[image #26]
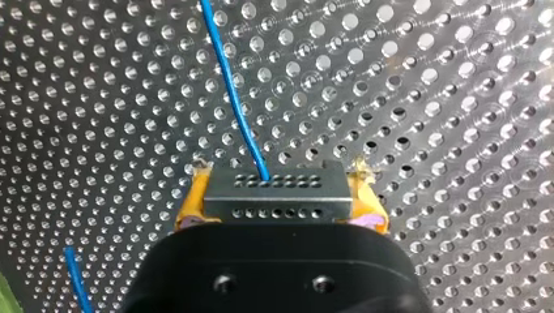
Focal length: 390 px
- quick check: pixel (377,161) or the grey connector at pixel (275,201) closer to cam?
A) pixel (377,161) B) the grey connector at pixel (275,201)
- B)
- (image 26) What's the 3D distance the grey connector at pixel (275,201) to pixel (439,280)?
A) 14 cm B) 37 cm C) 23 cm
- C)
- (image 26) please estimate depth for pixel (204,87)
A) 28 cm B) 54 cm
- A)
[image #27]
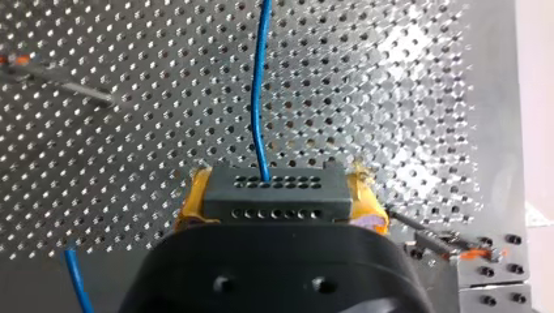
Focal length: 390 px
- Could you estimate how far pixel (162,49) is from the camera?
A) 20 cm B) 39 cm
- B)
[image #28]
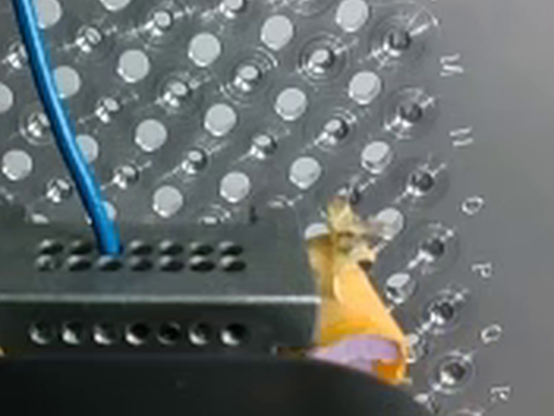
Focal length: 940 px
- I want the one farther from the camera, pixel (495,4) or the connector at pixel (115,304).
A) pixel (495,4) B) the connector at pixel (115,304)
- A)
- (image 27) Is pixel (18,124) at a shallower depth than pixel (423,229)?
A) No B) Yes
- A)
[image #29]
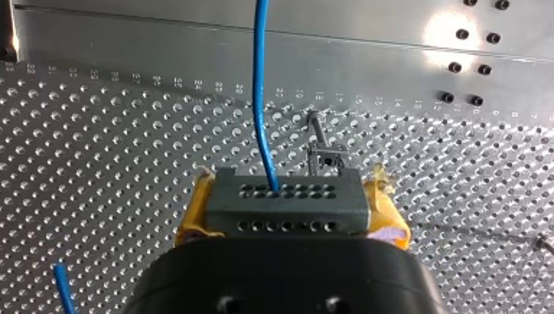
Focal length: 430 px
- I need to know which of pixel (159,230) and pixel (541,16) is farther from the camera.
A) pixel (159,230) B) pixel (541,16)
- A)
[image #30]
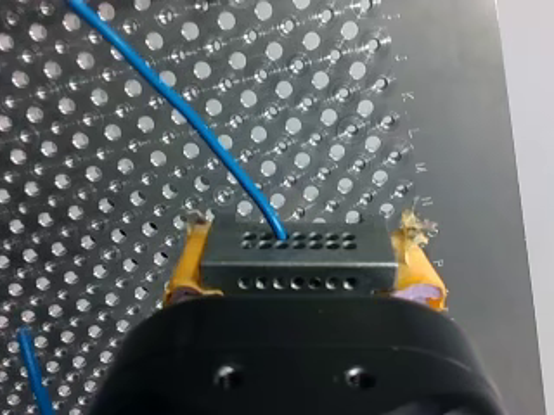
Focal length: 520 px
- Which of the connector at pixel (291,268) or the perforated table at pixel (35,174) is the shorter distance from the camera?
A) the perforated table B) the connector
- B)
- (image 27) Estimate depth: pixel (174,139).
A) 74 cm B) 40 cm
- B)
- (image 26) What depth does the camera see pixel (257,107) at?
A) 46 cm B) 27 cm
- B)
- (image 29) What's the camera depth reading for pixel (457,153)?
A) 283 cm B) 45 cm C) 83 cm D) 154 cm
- B)
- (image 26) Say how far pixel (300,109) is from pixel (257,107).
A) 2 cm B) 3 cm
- B)
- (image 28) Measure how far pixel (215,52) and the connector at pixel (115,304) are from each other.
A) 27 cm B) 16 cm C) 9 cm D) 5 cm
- B)
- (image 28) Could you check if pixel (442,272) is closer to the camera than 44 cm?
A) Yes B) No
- A)
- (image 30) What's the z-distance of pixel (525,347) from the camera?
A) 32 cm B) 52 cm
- A)
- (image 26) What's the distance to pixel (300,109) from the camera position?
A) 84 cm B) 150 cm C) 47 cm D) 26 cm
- D)
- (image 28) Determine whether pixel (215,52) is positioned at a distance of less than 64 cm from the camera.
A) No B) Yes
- B)
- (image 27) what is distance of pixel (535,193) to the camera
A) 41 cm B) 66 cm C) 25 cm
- A)
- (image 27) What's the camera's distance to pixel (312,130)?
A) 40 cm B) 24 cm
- A)
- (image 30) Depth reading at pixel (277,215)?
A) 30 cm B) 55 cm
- A)
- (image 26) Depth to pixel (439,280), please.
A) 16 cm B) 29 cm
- B)
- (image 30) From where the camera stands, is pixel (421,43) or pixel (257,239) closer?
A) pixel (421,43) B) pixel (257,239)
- B)
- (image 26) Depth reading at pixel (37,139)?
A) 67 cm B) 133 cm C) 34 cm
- C)
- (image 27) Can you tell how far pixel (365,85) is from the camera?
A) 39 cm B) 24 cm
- A)
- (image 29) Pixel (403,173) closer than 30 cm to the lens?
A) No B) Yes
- A)
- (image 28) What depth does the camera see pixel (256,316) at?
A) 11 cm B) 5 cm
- A)
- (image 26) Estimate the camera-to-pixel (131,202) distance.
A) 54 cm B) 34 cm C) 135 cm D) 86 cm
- B)
